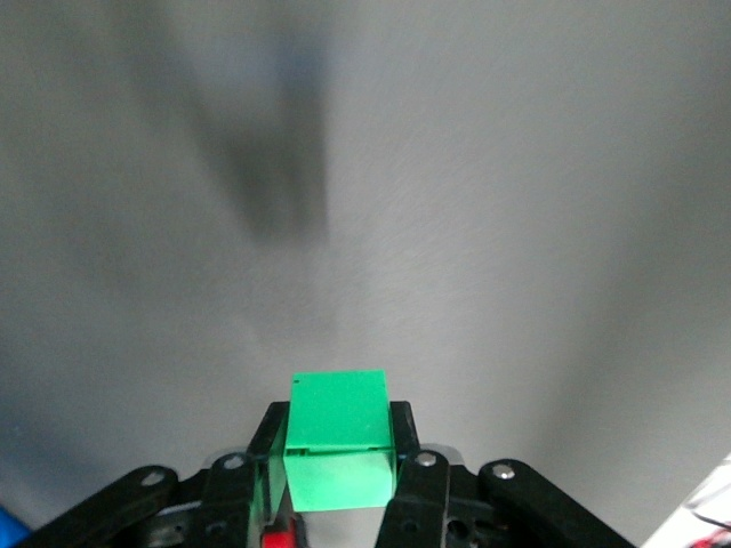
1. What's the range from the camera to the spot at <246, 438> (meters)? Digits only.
0.305
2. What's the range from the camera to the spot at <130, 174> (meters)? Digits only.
0.186
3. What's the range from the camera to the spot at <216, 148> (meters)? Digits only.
0.184
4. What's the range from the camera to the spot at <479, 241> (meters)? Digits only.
0.227
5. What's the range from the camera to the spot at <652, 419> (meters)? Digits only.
0.346
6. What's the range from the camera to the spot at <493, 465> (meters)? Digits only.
0.113
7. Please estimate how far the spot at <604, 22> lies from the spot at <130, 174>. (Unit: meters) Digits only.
0.202
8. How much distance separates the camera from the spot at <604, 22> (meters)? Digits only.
0.171
